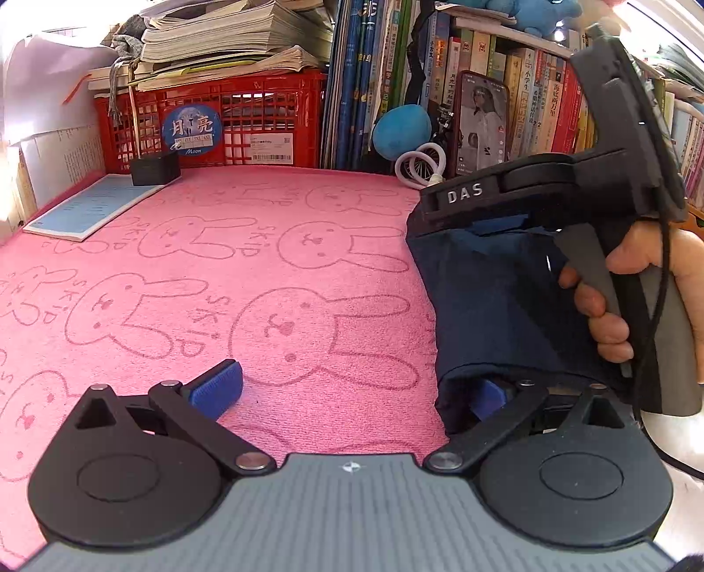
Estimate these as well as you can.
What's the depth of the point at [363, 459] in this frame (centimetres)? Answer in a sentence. The depth of the point at [363, 459] is 6.1 cm.
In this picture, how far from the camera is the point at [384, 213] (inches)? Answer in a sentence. From the viewpoint of this photo, the point at [384, 213] is 12.8 in away.
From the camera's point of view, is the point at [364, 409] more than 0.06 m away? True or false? true
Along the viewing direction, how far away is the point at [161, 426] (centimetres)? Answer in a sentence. The point at [161, 426] is at a depth of 8.1 cm.
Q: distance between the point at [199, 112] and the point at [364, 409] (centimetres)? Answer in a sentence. The Euclidean distance from the point at [199, 112] to the point at [364, 409] measures 43.2 cm.
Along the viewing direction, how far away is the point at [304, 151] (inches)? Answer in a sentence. The depth of the point at [304, 151] is 15.7 in.
